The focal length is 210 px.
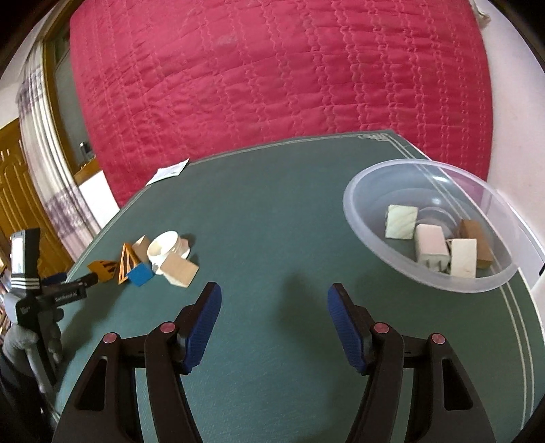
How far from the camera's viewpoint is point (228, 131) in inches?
23.44

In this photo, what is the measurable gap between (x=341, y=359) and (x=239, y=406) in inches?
3.11

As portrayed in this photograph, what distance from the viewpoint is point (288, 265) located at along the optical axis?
20.4 cm

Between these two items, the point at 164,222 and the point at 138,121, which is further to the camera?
the point at 138,121

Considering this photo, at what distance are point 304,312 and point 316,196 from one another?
17.8 cm

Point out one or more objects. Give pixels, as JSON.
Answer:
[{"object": "clear bowl", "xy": [361, 218]}]

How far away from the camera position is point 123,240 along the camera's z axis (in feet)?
1.125

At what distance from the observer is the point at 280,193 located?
12.68 inches

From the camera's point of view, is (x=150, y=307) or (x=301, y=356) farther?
(x=150, y=307)

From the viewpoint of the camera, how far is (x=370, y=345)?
2.51 inches

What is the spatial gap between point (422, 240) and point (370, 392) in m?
0.158

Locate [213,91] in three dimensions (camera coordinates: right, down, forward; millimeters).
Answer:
(-182, -426, 521)

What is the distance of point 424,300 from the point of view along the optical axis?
13.3cm

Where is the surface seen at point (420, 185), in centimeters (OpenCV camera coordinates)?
(21.0, -6.5, 24.3)

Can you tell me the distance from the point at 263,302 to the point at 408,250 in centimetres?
14.7

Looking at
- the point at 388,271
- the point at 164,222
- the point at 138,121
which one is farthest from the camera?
the point at 138,121

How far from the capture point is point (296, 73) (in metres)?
0.464

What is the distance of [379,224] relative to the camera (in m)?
0.215
